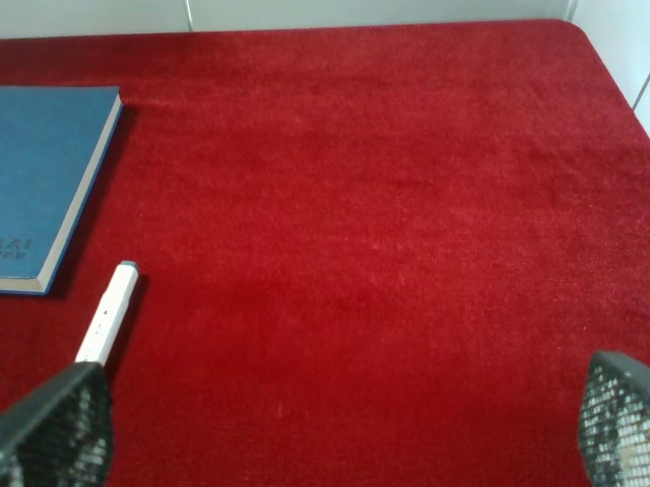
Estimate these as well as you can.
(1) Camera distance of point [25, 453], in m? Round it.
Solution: roughly 0.09 m
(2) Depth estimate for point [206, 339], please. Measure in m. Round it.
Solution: roughly 0.39 m
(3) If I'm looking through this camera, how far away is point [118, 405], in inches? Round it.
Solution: roughly 14 in
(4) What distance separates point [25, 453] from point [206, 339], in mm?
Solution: roughly 305 mm
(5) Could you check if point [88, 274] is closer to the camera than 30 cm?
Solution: no
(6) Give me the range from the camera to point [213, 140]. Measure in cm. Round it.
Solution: roughly 52 cm
